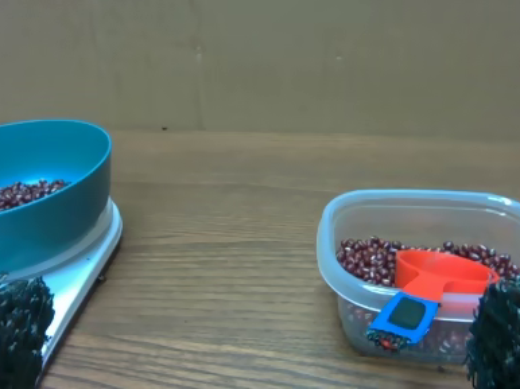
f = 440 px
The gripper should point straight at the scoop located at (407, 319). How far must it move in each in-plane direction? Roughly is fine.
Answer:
The sideways and vertical offset from the gripper's axis to the scoop located at (407, 319) is 7 centimetres right and 9 centimetres down.
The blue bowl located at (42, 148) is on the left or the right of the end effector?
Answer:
Measured against the claw, the blue bowl located at (42, 148) lies left.
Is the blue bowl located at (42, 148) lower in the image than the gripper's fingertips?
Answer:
No.
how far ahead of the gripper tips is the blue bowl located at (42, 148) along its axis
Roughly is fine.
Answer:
Depth-wise, along the approach, the blue bowl located at (42, 148) lies in front of the fingers by 31 centimetres.
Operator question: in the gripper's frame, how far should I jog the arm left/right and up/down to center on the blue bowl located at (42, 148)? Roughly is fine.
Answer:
To line the gripper up with the blue bowl located at (42, 148) in its own frame, it should move 22 centimetres left and 11 centimetres down.
